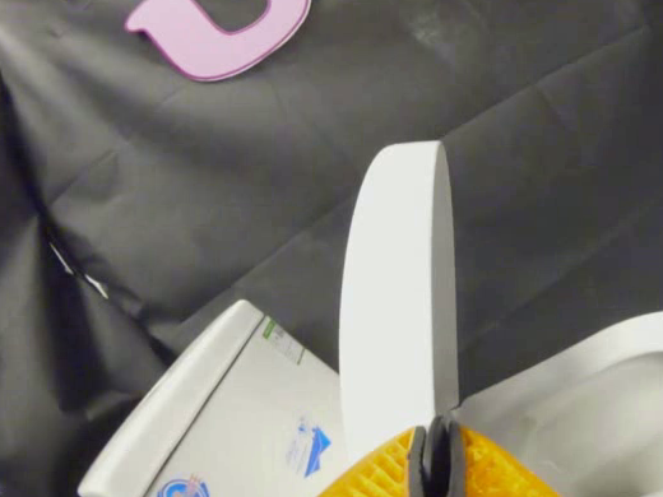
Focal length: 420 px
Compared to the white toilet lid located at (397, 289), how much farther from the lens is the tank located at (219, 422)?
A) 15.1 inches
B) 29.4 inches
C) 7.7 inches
C) 7.7 inches
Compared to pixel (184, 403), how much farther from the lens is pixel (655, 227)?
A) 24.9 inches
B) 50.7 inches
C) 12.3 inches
C) 12.3 inches
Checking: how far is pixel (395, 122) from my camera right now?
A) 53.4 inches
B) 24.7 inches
B) 24.7 inches
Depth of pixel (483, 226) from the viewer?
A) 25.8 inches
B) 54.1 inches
A) 25.8 inches
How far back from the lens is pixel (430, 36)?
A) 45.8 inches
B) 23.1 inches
B) 23.1 inches
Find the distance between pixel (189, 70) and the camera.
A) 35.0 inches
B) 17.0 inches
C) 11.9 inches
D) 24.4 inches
D) 24.4 inches
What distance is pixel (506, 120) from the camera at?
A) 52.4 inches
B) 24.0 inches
B) 24.0 inches
